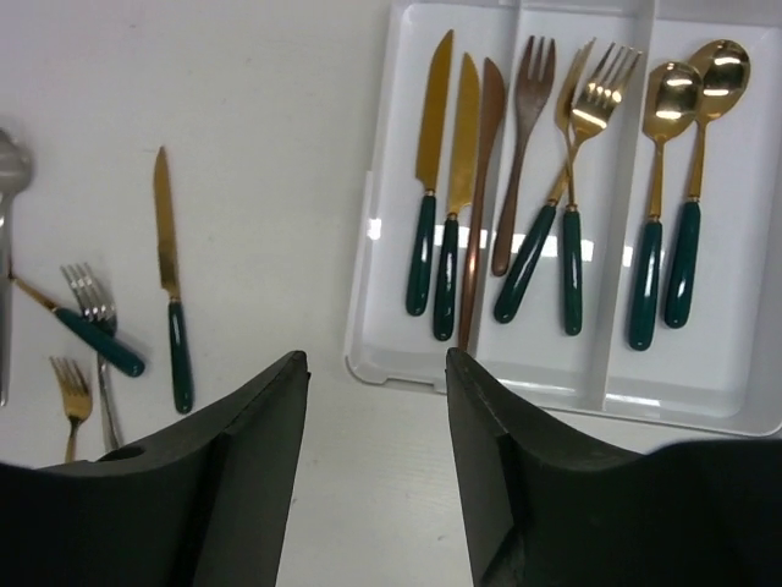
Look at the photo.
Measured from the gripper's fingertips, the closer of the silver spoon at <15, 162> and the white tray at <710, 376> is the white tray.
Considering only the image's vertical axis, the way the silver spoon at <15, 162> lies from the fork at <77, 402> is up.
Horizontal move in the image needed to bring the fork at <77, 402> to the white tray at <710, 376>: right.
